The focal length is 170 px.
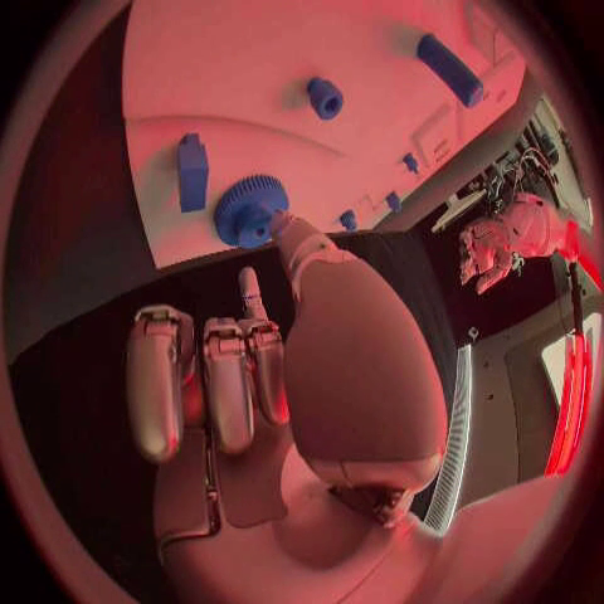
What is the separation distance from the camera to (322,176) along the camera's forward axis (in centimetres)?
13.5

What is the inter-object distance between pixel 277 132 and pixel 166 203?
2.96 inches

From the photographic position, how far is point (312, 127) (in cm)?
7.5

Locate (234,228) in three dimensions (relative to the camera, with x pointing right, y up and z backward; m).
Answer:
(-0.047, 0.044, -0.118)

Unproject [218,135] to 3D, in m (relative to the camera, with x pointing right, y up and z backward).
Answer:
(-0.040, 0.068, -0.065)

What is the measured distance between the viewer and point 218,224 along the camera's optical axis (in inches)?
4.33

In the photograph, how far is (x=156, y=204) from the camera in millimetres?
74

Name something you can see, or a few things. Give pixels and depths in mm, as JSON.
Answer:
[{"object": "small blue block", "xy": [193, 171], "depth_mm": 53}]

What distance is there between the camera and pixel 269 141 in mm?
84

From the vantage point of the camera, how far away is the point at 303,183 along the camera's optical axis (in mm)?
132

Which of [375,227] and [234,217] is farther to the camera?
[375,227]

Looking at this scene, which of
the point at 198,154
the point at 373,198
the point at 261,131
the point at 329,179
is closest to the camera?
the point at 198,154

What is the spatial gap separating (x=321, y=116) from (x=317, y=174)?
3.07 inches

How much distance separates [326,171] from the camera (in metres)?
0.131

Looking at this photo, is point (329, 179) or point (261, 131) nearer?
point (261, 131)

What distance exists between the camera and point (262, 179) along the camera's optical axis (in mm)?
104

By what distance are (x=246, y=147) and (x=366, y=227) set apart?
0.301m
